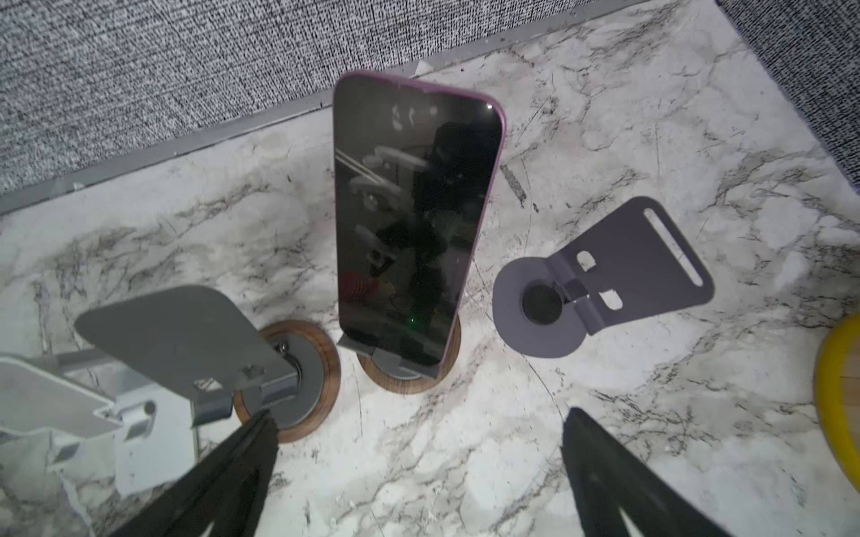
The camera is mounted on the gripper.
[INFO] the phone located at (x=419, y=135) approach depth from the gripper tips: 7 centimeters.
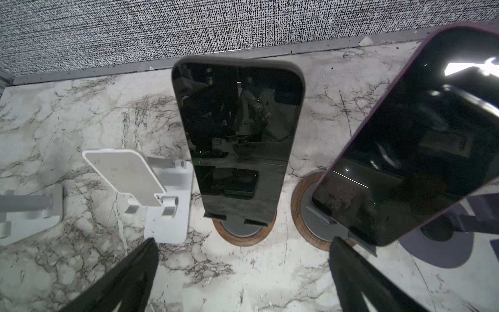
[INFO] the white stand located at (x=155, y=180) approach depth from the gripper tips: 9 centimeters.
